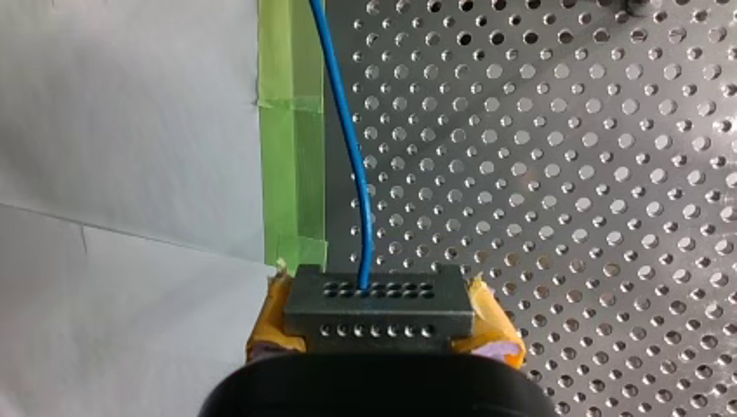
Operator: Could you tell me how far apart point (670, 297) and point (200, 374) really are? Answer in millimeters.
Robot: 363 millimeters
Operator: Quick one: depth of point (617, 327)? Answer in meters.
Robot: 0.337 meters
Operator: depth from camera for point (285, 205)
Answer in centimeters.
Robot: 38.8 centimeters
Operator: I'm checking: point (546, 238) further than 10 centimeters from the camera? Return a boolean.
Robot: true
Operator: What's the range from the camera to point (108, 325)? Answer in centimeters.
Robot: 47.3 centimeters
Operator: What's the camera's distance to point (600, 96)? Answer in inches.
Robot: 12.4 inches
